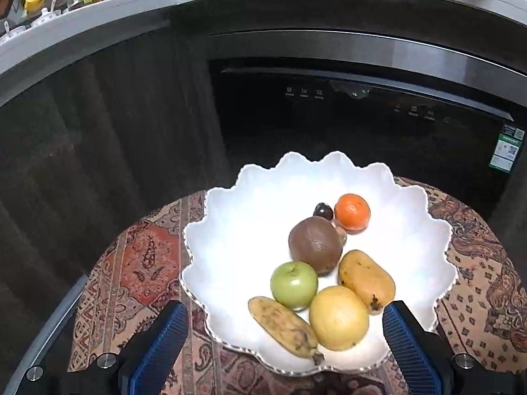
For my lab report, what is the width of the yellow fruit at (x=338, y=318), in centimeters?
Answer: 5.2 cm
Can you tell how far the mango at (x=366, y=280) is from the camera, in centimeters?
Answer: 26.8 cm
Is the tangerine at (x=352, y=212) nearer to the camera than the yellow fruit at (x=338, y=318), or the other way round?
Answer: The yellow fruit
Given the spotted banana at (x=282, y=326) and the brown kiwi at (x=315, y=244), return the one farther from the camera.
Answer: The brown kiwi
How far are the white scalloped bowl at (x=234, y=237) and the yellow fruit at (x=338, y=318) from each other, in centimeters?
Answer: 16.1 cm
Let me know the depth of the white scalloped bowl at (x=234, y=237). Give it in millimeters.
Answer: 333 mm
